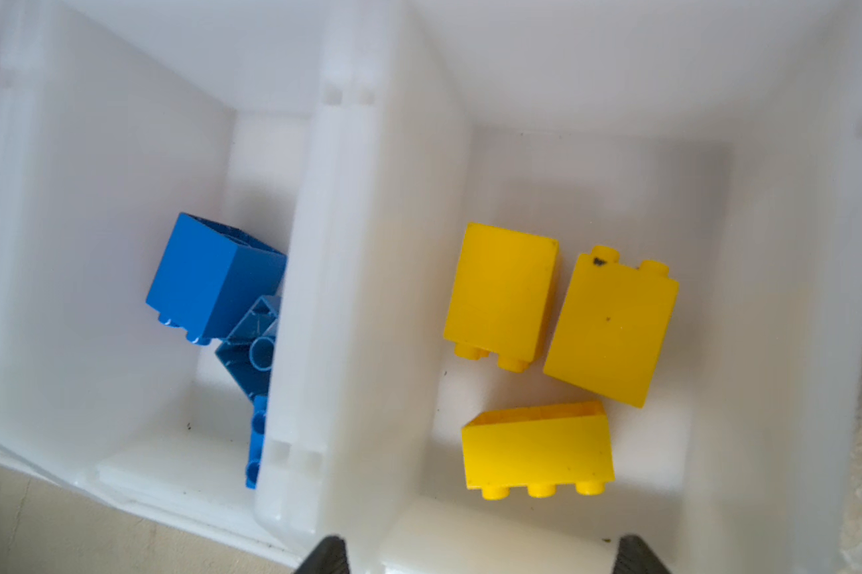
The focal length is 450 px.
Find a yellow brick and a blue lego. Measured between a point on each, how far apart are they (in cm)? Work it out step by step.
Yellow brick: at (618, 303), depth ≈ 14.0 cm
Blue lego: at (247, 347), depth ≈ 18.9 cm
Gap across the image ≈ 14.3 cm
Depth gap = 18.9 - 14.0 = 4.9 cm
Total distance = sqrt(gap across the image^2 + depth gap^2) = sqrt(14.3^2 + 4.9^2) = 15.1 cm
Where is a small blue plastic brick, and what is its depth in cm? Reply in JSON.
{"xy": [221, 267], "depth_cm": 17.7}
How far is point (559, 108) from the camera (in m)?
0.157
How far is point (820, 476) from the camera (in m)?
0.089
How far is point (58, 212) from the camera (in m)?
0.152
